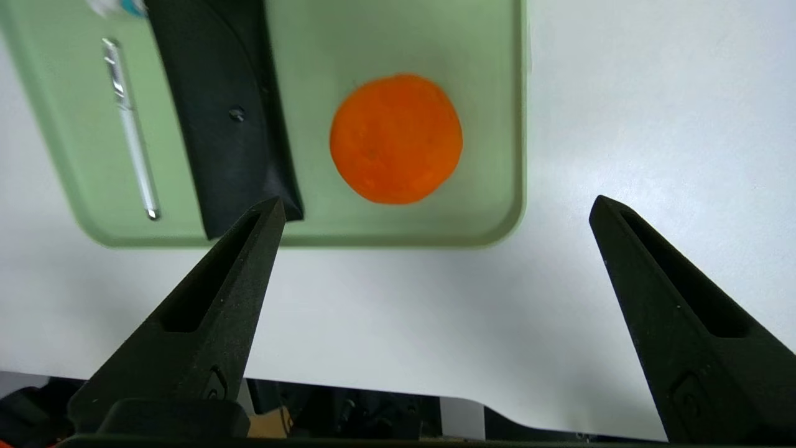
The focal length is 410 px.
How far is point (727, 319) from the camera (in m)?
0.076
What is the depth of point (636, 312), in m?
0.093
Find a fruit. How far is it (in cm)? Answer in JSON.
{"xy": [395, 137], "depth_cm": 20.0}
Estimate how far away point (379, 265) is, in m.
0.312
